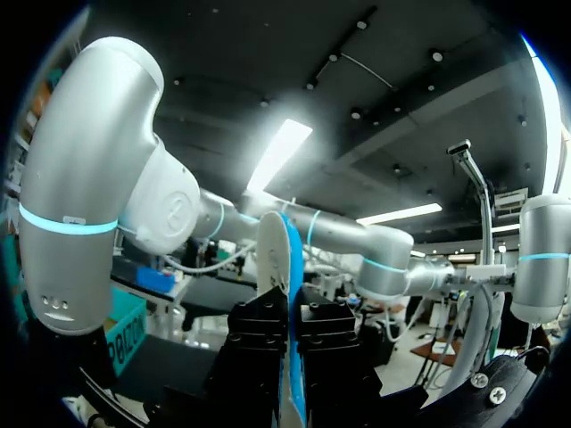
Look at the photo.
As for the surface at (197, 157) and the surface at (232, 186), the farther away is the surface at (232, 186).
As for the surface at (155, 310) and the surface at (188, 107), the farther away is the surface at (188, 107).
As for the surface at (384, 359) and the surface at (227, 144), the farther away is the surface at (227, 144).
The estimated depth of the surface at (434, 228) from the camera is 4.28 m.
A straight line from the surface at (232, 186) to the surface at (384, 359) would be 4.74 m long.
